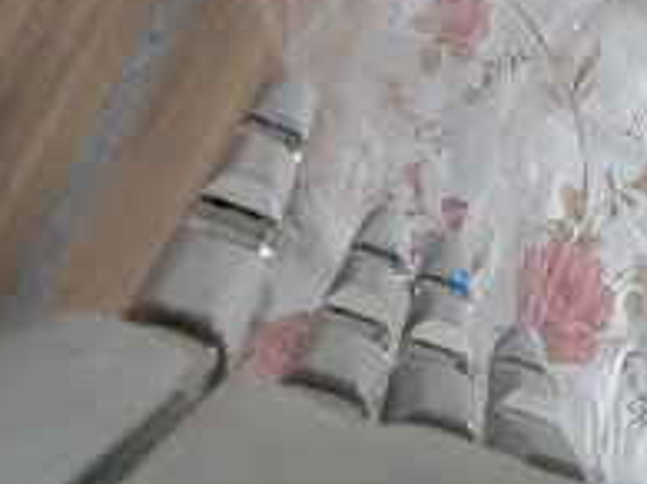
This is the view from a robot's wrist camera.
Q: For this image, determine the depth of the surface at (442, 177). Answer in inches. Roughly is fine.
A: It's roughly 21in from the lens.
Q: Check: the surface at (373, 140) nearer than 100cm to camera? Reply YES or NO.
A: YES.
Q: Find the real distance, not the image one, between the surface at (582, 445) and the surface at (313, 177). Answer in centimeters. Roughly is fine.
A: The distance is about 27cm.
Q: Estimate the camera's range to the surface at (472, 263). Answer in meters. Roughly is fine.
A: About 0.53m from the camera.
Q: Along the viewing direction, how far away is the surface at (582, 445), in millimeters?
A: Close to 503mm.
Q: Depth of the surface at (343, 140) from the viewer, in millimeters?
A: Somewhere near 553mm.
